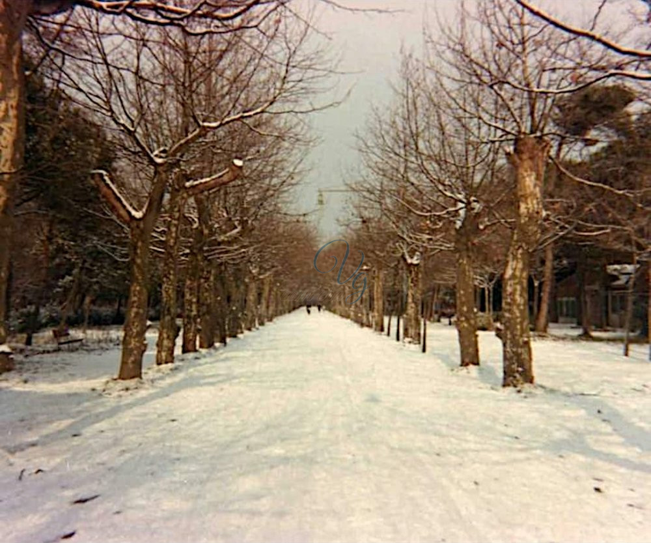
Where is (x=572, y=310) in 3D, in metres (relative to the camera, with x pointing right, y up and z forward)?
(21.80, -3.45, 44.69)

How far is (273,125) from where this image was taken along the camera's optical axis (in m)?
16.1

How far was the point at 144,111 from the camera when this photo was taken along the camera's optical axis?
10656 mm

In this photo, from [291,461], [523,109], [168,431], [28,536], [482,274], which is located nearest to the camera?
[28,536]

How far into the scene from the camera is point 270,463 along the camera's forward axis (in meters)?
4.91

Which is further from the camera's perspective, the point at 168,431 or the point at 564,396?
the point at 564,396

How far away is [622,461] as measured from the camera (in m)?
5.21

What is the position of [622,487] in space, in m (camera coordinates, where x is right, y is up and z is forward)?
(2.59, -1.88, 4.41)

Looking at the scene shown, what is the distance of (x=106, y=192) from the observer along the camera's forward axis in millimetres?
9281

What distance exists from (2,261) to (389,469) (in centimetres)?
682

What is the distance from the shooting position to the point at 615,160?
17.7 meters

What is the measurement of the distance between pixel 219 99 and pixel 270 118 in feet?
9.38

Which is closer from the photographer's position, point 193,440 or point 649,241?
point 193,440

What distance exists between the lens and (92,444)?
5.52m

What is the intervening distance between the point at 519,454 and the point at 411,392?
13.2 ft

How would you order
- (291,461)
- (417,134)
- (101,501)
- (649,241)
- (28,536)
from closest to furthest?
(28,536), (101,501), (291,461), (417,134), (649,241)

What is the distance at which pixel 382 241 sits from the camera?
84.6 ft

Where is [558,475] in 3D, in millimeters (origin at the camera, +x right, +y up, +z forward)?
(2160, -1891, 4699)

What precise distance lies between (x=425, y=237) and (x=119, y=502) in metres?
13.0

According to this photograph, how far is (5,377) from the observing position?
31.9 feet

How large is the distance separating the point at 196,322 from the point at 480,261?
20606mm

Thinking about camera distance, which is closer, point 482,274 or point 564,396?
point 564,396

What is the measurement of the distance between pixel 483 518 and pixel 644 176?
15.7 metres
